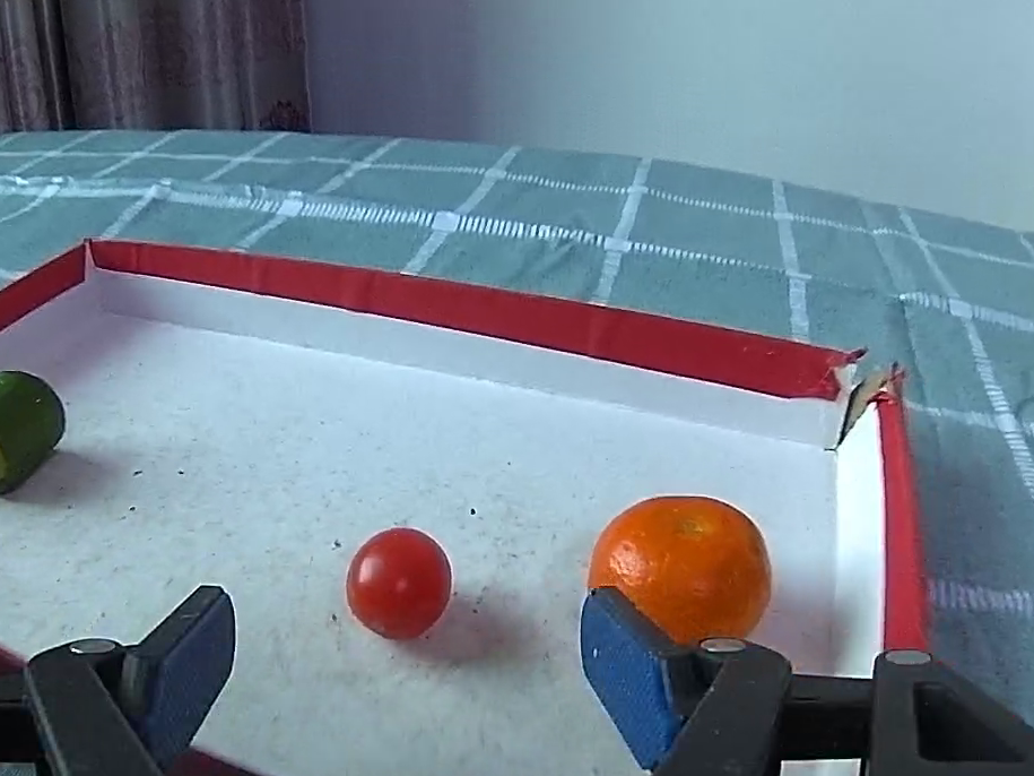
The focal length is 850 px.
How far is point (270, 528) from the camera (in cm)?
24.1
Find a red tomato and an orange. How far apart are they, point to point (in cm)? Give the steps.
Red tomato: pixel (402, 568), depth ≈ 20.0 cm
Orange: pixel (691, 558), depth ≈ 18.2 cm
Gap in the image plane ≈ 6.5 cm
Depth gap = 20.0 − 18.2 = 1.8 cm
Distance = √(gap in the image plane² + depth gap²) = √(6.5² + 1.8²) = 6.7 cm
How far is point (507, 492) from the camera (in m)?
0.25
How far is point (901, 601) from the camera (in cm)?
17.2
